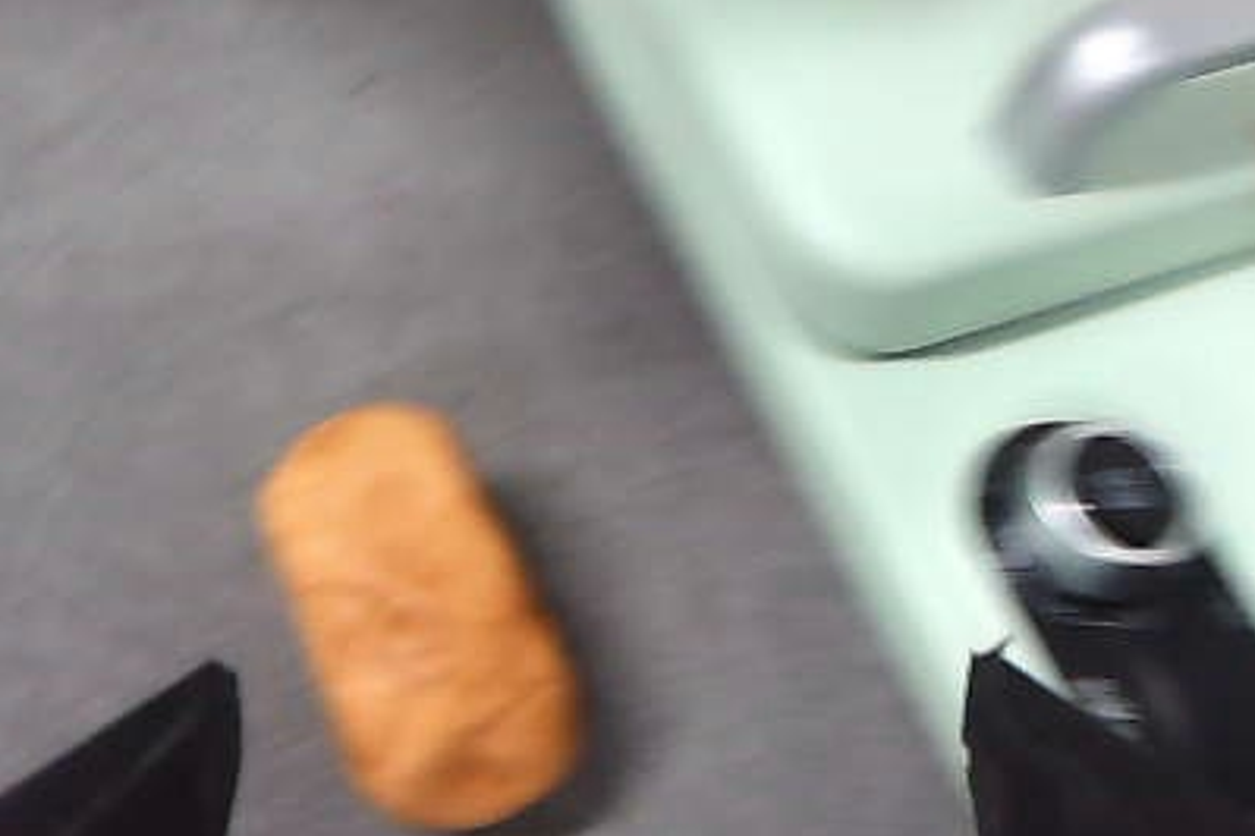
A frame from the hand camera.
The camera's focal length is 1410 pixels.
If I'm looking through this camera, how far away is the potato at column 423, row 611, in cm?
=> 29.3 cm
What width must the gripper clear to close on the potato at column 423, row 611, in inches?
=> 2.0 in
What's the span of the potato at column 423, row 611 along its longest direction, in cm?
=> 9.5 cm
